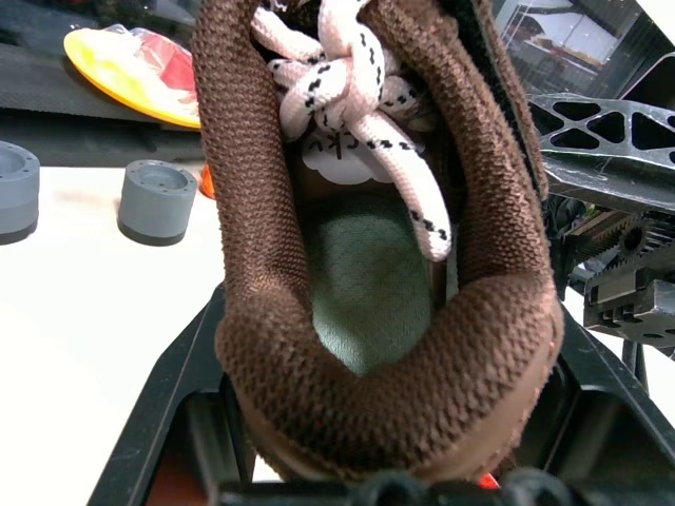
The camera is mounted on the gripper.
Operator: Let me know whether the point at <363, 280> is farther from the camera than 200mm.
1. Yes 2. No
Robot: 2. No
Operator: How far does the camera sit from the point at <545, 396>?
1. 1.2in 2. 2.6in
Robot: 2. 2.6in
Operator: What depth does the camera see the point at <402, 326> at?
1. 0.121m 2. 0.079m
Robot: 2. 0.079m
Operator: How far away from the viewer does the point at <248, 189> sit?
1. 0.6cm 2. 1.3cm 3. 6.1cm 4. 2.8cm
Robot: 3. 6.1cm
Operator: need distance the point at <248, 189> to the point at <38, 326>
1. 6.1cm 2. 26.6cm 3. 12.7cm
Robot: 2. 26.6cm
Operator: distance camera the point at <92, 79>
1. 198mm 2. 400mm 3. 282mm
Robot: 2. 400mm
